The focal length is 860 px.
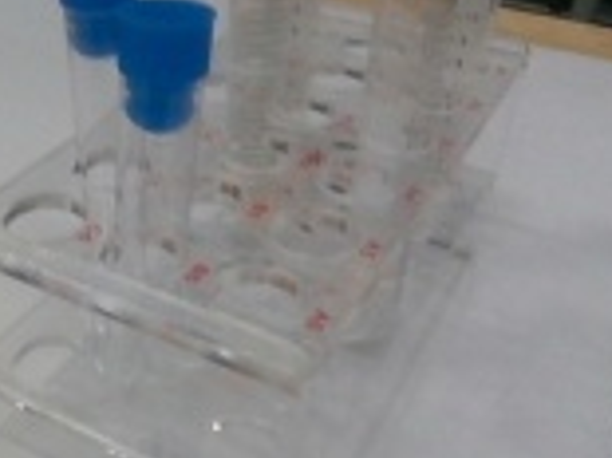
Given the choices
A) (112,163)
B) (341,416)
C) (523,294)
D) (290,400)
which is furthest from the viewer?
(523,294)

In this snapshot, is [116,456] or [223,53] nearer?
[116,456]

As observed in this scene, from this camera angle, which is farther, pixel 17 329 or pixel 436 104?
pixel 436 104

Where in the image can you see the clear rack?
[207, 365]

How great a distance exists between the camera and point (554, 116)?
38.9 cm

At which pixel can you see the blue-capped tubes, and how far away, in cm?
[167,49], 13.6 cm

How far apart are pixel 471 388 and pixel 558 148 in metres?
0.15

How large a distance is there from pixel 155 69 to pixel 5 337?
72 millimetres

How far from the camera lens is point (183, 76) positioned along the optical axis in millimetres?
139

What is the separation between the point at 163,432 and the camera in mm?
162

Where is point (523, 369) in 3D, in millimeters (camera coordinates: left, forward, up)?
(-57, 253, -39)

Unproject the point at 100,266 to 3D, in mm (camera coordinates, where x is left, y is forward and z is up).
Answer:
(39, 158, -7)

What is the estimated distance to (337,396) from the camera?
235 millimetres

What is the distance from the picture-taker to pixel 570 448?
0.23 meters

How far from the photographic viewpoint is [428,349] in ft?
0.84

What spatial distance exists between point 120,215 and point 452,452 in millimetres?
107

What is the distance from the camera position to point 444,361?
0.25 meters

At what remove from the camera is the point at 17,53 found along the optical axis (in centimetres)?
40.6
